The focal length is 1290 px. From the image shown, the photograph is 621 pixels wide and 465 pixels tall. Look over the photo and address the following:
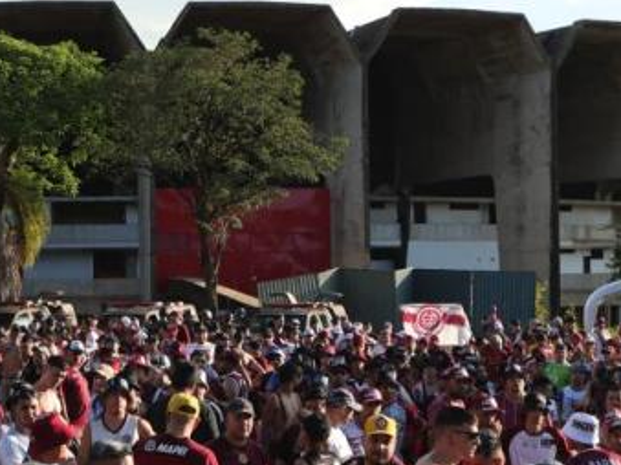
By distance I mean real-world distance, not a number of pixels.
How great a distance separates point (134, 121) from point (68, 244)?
14040 mm

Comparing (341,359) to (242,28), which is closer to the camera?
(341,359)

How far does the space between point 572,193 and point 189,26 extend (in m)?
29.0

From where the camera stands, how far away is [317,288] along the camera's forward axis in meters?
45.6

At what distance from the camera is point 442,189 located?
68246 mm

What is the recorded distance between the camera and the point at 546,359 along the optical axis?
1845cm

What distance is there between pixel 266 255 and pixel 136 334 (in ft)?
109

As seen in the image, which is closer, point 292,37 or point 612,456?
point 612,456

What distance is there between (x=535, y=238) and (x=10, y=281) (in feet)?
80.0

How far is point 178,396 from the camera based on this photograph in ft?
23.0

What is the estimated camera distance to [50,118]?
129 ft

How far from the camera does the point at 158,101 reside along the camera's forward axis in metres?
40.0

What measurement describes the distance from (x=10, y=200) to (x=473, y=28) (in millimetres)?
23329

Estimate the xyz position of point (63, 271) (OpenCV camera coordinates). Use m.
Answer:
(-10.41, 1.65, 53.61)

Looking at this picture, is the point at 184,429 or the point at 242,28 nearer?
the point at 184,429

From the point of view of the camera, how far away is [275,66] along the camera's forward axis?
41688 mm

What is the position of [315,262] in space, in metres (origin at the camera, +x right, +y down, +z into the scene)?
(0.17, 1.23, 52.89)

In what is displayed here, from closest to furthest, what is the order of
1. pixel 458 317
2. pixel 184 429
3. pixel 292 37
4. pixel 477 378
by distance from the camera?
1. pixel 184 429
2. pixel 477 378
3. pixel 458 317
4. pixel 292 37

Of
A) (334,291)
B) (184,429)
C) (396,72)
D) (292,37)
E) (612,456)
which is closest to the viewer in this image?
(184,429)

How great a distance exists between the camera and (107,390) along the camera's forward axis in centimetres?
845

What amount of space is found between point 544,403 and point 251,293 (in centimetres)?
4408

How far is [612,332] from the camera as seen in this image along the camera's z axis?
25899mm

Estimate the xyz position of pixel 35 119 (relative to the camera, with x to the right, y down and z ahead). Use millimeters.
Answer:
(-8492, -3507, 39374)
